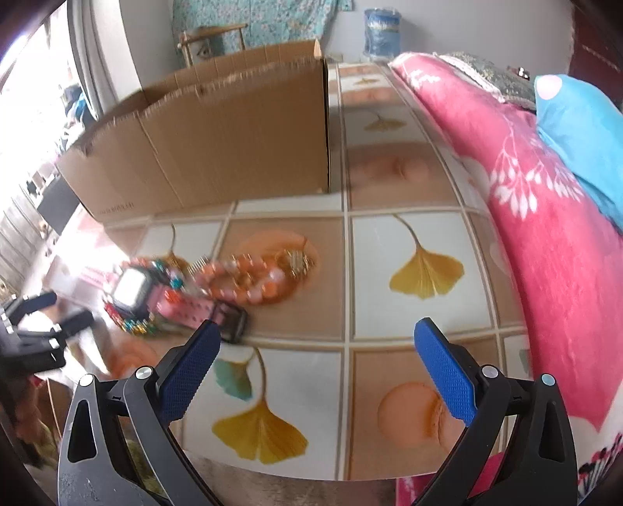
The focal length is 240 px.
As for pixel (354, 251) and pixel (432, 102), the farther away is pixel (432, 102).
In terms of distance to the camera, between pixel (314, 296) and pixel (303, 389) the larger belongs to pixel (314, 296).
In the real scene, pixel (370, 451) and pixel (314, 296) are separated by 9.6 centimeters, point to point.
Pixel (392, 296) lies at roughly 13.7 centimeters from the camera.
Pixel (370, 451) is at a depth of 9.1 centimeters.
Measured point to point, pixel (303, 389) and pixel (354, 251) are 9.1 centimeters apart.
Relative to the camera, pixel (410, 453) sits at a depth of 8.7 centimeters.
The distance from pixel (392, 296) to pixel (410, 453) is 9.4 centimeters.
